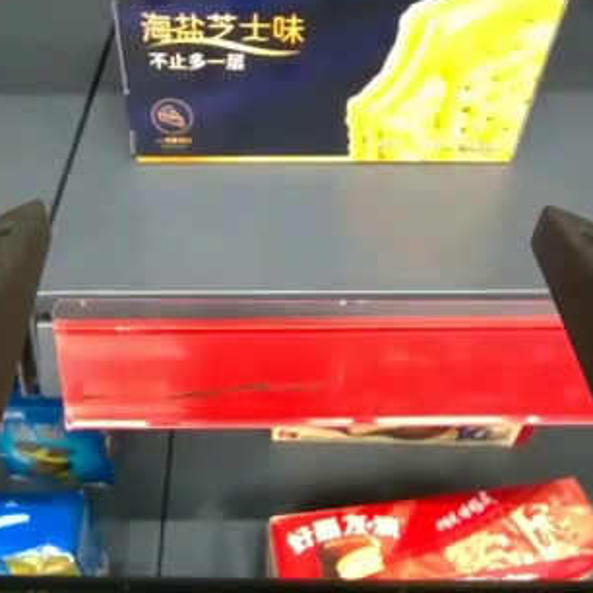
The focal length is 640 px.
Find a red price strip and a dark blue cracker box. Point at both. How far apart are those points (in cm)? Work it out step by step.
Red price strip: pixel (409, 371), depth ≈ 23.0 cm
Dark blue cracker box: pixel (342, 31), depth ≈ 24.6 cm
Gap across the image ≈ 13.0 cm
Depth gap = 24.6 - 23.0 = 1.6 cm
Straight-line distance = √(gap across the image² + depth gap²) = √(13.0² + 1.6²) = 13.1 cm
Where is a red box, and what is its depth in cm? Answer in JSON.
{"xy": [468, 535], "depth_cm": 47.6}
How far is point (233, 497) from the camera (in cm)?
61.5
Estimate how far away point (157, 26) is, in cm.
24.0
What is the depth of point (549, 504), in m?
0.49
